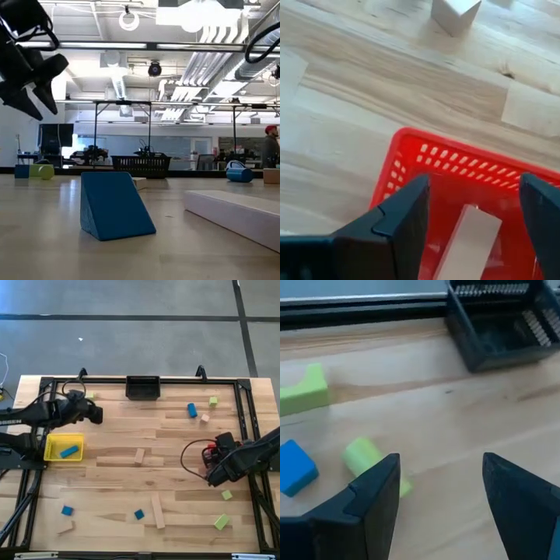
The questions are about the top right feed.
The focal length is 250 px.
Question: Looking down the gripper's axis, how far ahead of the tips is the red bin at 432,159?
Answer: The forward offset of the red bin at 432,159 from the gripper's fingertips along the gripper's axis is 7.0 centimeters.

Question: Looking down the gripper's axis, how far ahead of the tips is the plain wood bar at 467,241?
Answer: The forward offset of the plain wood bar at 467,241 from the gripper's fingertips along the gripper's axis is 4.9 centimeters.

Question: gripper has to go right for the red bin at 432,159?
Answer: No

